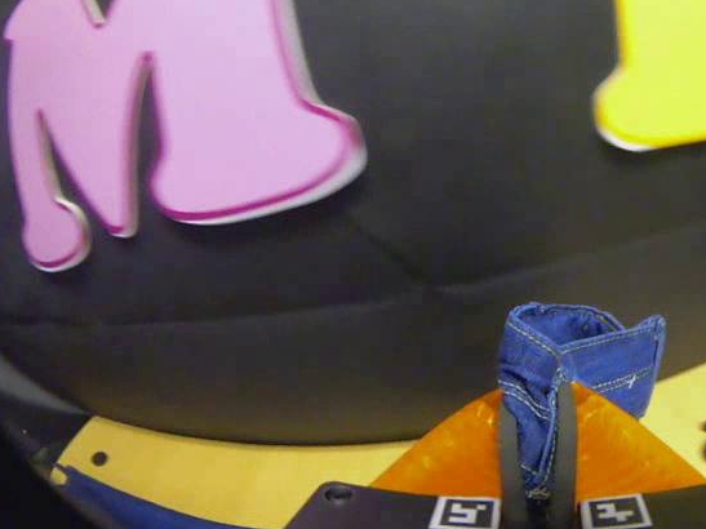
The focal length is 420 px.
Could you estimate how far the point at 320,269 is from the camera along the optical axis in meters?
0.44

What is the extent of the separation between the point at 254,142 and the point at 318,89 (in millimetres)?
85

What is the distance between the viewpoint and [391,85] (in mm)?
352

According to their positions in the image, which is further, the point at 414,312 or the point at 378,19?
the point at 414,312

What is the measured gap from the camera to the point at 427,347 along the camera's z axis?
1.539ft

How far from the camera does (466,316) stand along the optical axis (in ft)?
1.46

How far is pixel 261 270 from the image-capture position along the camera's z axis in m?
0.45

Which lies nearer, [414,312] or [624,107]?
[624,107]

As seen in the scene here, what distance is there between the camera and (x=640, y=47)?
27.6 centimetres

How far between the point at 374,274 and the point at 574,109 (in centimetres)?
28.0

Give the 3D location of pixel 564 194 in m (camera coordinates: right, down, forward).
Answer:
(0.208, -0.078, 0.364)

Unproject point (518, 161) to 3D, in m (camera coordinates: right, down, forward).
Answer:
(0.155, -0.111, 0.359)

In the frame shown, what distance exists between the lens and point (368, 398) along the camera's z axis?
0.52 meters

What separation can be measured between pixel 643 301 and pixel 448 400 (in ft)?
0.94

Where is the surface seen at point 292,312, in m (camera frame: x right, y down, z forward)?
(-0.072, 0.063, 0.472)

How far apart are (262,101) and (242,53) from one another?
0.06 meters

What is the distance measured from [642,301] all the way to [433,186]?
0.986 feet

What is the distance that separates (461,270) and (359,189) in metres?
0.14

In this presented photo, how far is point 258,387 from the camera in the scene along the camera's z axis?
1.769 feet

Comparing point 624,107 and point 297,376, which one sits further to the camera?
point 297,376

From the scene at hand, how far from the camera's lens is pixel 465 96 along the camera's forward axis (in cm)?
34.4
